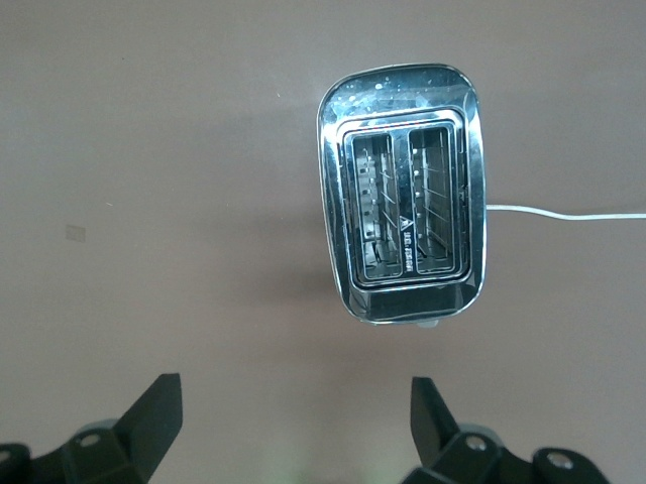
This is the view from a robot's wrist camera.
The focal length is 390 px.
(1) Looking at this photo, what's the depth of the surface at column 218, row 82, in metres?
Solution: About 0.527 metres
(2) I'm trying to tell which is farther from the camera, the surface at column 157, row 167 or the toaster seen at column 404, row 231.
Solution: The surface at column 157, row 167
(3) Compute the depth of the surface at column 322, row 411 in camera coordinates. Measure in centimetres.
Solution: About 64.2 centimetres
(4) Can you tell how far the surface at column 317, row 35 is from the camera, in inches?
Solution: About 20.1 inches
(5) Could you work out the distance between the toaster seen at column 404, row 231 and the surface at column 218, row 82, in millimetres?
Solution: About 337 millimetres
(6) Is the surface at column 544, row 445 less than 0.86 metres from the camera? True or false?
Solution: True
